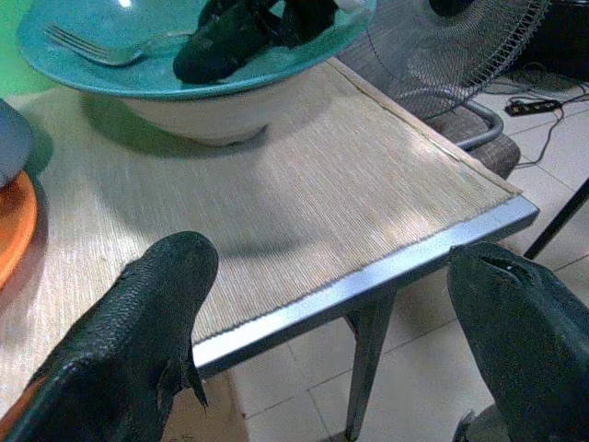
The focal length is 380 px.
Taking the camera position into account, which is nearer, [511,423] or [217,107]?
[511,423]

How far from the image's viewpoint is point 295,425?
74.7 cm

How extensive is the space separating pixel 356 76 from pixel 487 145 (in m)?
0.465

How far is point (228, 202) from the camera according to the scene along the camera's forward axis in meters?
0.235

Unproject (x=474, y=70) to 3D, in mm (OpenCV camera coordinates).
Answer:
(291, -249, 615)

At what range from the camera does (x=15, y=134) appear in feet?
0.791

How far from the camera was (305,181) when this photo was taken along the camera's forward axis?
245 mm

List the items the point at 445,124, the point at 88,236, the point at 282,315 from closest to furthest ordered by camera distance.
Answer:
the point at 282,315 < the point at 88,236 < the point at 445,124

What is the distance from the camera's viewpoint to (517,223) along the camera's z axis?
0.708 feet

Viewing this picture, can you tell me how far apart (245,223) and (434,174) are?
125 millimetres

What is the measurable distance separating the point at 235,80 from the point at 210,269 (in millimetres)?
162

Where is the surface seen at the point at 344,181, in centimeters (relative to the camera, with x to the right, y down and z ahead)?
(3.0, -2.6, 24.3)

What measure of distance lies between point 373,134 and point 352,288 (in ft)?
0.432

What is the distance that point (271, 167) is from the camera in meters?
0.256

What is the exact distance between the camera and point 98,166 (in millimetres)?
264

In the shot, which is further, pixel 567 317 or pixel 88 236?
pixel 88 236

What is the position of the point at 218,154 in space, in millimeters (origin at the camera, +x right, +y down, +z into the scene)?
(-56, -48, 266)

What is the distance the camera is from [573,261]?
0.958 metres

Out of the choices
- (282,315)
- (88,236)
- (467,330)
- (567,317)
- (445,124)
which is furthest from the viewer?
(445,124)

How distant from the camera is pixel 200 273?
0.302ft

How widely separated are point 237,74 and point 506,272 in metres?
0.197

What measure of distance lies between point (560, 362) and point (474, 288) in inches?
1.06

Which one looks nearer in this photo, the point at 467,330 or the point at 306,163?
the point at 467,330
